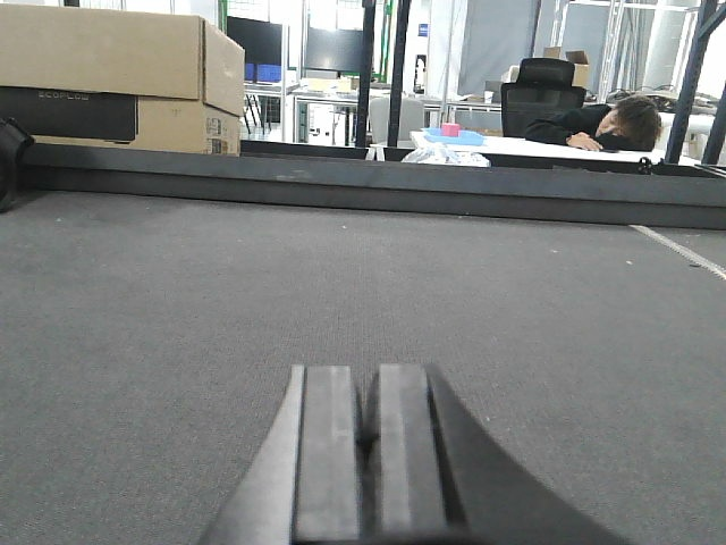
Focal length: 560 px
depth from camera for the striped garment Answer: This photo doesn't show any striped garment.
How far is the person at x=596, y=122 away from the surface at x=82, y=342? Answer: Around 2.280 m, point to point.
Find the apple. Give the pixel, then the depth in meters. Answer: I can't tell, because I don't see any apple.
